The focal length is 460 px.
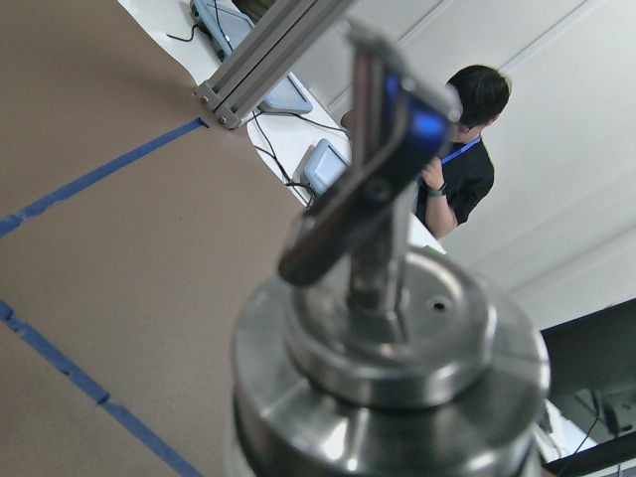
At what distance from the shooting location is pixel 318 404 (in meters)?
0.129

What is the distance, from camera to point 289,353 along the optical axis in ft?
0.454

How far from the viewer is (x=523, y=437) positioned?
0.121 meters

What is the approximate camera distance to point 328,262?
13.1cm

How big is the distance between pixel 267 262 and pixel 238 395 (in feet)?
1.247

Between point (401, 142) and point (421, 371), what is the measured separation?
6.1cm

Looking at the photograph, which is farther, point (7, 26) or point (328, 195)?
point (7, 26)

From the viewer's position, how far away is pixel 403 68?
4.40 inches

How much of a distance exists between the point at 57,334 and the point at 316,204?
0.811 feet

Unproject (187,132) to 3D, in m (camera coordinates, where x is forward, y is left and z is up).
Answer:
(0.538, 0.154, 0.122)

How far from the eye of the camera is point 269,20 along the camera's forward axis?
52.6 centimetres

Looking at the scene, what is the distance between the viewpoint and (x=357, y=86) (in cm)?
12.0

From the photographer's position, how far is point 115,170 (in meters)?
0.419

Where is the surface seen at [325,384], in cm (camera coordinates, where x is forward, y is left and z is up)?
(13.0, -0.2, -4.2)

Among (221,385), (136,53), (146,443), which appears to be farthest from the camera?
(136,53)

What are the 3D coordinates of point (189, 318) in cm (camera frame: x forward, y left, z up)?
(38.9, 11.0, -6.9)

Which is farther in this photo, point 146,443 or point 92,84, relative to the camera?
point 92,84

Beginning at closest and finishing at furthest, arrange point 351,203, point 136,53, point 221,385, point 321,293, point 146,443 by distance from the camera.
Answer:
point 351,203
point 321,293
point 146,443
point 221,385
point 136,53

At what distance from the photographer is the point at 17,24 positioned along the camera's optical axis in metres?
0.429

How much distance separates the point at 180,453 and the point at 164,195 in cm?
23.9

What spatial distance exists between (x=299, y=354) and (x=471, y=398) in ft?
0.163

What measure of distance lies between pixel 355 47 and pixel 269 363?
92 mm

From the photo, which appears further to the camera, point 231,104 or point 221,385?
point 231,104
